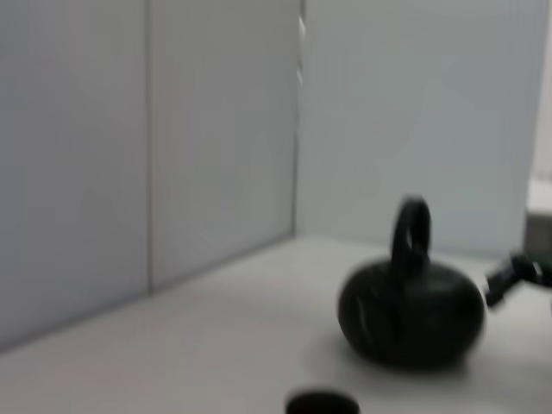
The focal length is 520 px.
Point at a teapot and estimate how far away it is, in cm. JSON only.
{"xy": [410, 315], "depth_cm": 44.2}
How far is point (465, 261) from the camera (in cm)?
85.3
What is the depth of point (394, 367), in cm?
47.3
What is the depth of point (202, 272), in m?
0.777
